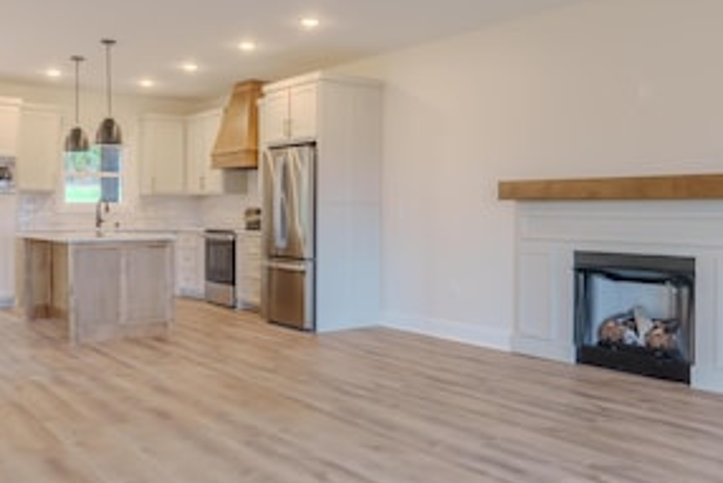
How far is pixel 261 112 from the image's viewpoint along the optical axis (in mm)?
7877

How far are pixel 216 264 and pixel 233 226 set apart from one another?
53cm

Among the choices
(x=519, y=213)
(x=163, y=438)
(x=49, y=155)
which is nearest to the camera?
(x=163, y=438)

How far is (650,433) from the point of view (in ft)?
12.4

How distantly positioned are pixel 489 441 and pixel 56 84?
25.3ft

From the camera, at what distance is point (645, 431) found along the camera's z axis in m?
3.83

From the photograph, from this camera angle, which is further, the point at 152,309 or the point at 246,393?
the point at 152,309

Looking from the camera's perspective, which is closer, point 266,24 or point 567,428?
point 567,428

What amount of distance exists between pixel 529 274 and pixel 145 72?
5125 millimetres

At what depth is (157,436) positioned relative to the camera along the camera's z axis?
149 inches

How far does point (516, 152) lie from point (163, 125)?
5.84 meters

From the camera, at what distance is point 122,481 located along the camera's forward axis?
3181 millimetres

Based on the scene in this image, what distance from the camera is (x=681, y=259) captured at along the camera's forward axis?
481 cm

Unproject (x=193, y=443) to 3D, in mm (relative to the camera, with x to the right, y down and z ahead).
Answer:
(-833, 1002, 3666)

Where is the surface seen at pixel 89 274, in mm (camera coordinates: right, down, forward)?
(-2376, 277, 6407)

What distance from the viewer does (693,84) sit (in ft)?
15.5

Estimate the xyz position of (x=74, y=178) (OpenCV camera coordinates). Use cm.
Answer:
(-379, -85, 961)

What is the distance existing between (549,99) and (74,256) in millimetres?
4222

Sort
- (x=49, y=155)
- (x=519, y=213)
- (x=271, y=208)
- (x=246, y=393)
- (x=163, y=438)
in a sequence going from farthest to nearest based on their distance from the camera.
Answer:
(x=49, y=155)
(x=271, y=208)
(x=519, y=213)
(x=246, y=393)
(x=163, y=438)

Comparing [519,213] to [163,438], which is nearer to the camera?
[163,438]

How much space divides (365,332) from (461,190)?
1656 millimetres

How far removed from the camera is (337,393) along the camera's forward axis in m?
4.65

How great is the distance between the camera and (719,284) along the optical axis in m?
4.61
